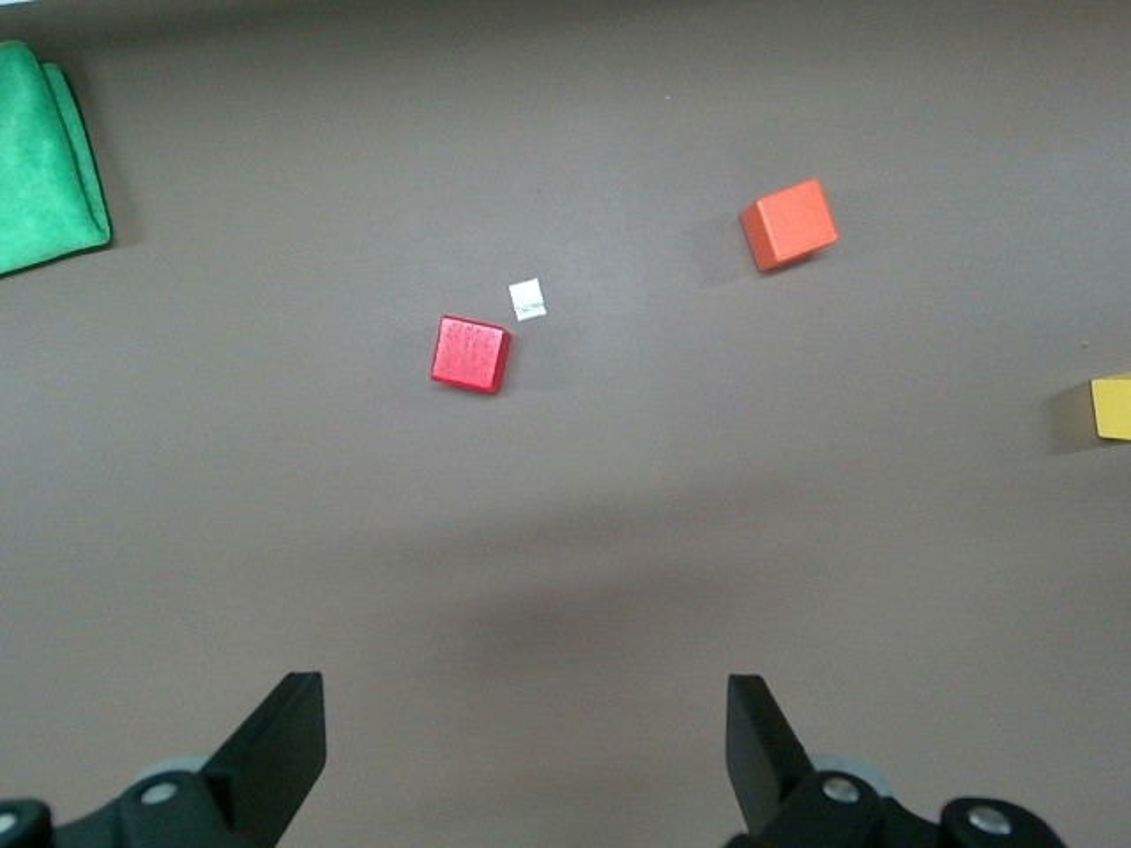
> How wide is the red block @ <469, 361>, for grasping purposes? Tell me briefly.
Best guess: 0.052m.
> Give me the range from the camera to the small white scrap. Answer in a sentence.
It's roughly 0.557m from the lens.
